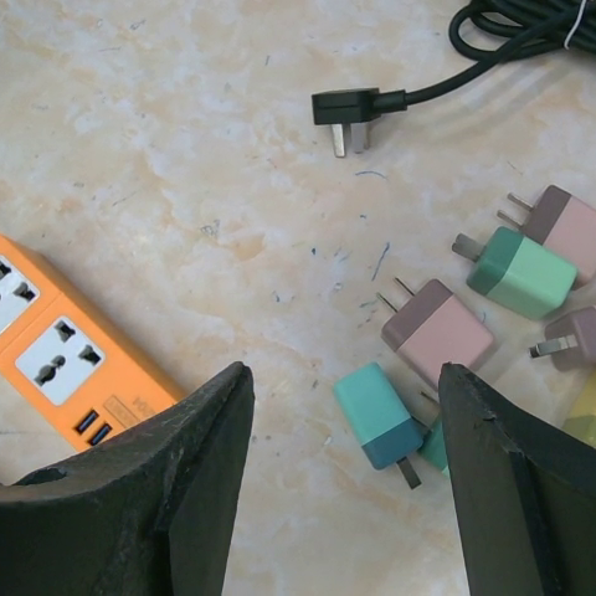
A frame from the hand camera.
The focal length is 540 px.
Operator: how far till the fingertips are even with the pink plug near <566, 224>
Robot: 13.4 centimetres along the approach axis.
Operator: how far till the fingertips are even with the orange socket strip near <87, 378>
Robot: 6.1 centimetres along the approach axis.
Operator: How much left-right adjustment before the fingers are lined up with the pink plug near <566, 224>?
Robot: Looks like 11.2 centimetres to the right.
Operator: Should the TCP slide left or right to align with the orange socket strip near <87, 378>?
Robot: Left!
